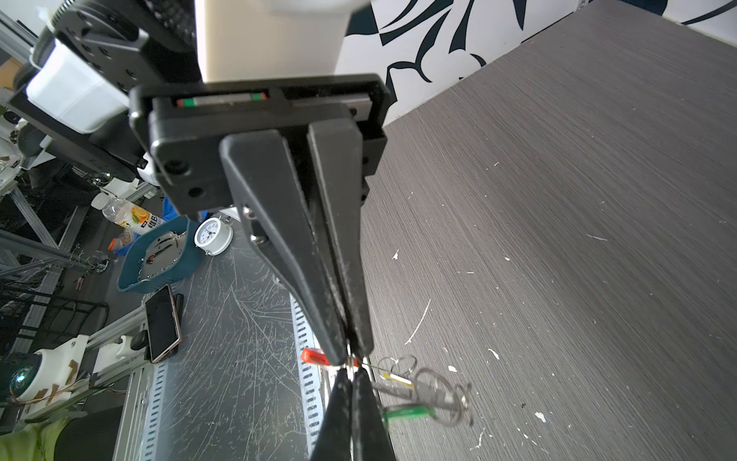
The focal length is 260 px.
the spot at pixel (427, 168) depth (from camera) = 537 mm
the spot at pixel (238, 257) to the spot at pixel (580, 106) straight line = 763 mm
camera depth of the spot at pixel (357, 140) = 97 mm
sensor-to-spot at pixel (165, 423) distance = 517 mm
